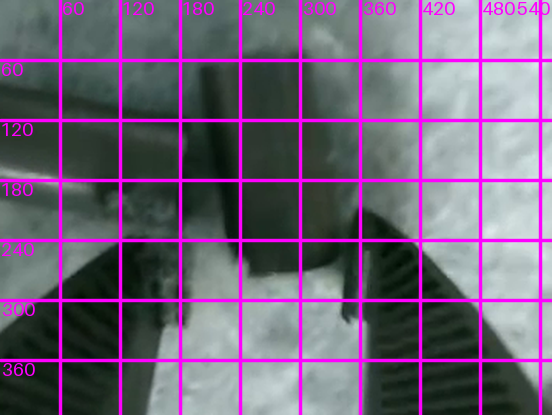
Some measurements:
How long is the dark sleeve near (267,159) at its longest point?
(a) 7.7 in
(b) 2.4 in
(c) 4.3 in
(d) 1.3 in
d
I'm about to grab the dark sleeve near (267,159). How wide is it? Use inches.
0.7 in.
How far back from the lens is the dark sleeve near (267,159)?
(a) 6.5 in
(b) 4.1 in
b
